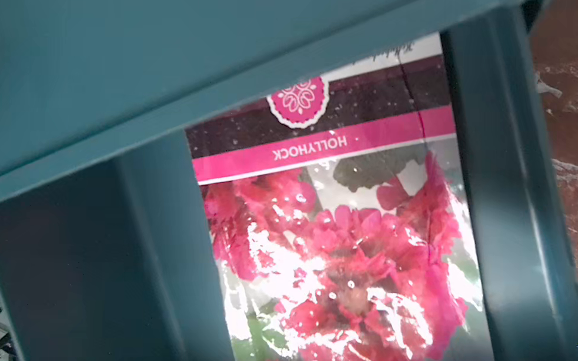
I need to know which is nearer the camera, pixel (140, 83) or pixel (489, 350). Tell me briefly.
Between pixel (140, 83) and pixel (489, 350), the lens is nearest to pixel (140, 83).
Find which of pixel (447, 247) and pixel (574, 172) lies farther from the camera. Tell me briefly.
Between pixel (447, 247) and pixel (574, 172), the object deeper in the scene is pixel (574, 172).
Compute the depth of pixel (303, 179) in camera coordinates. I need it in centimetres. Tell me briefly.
The distance from the camera to pixel (303, 179) is 15.6 cm.
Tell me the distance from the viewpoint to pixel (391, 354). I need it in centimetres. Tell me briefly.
From the viewpoint of this photo, pixel (391, 354) is 15.3 cm away.
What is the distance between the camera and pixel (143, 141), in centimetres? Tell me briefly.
The camera is separated from pixel (143, 141) by 10.6 cm.
